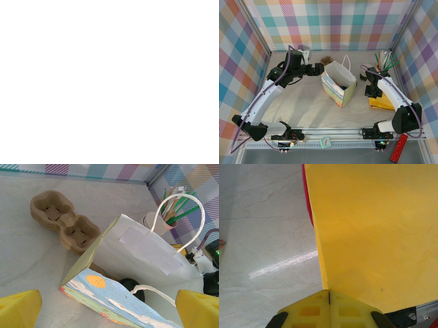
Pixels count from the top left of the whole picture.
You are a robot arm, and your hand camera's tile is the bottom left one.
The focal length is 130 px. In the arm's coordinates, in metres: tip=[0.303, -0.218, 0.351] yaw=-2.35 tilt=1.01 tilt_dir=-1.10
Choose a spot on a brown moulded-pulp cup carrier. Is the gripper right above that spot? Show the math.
Brown moulded-pulp cup carrier: pixel (62, 220)
Spot straight below the gripper: (53, 310)
Error right in the picture ≈ -0.025 m, ignoring height (the point only appears right of the landing spot because of the viewpoint)
Error up in the picture ≈ 0.229 m
Picture right, in the arm's axes = (cos(yaw), sin(yaw)) = (cos(-2.35), sin(-2.35)) = (-0.703, -0.711)
Picture up, in the arm's axes = (-sin(yaw), cos(yaw)) = (0.711, -0.703)
Move = error right * picture right + error up * picture up = -0.025 * (-0.703, -0.711) + 0.229 * (0.711, -0.703) = (0.180, -0.143) m
Goal = tip + move = (0.303, -0.218) + (0.180, -0.143) = (0.483, -0.361) m
Distance to move = sqrt(0.180^2 + (-0.143)^2) = 0.230 m
Lined up (within 0.02 m)? 0.230 >= 0.02, so no
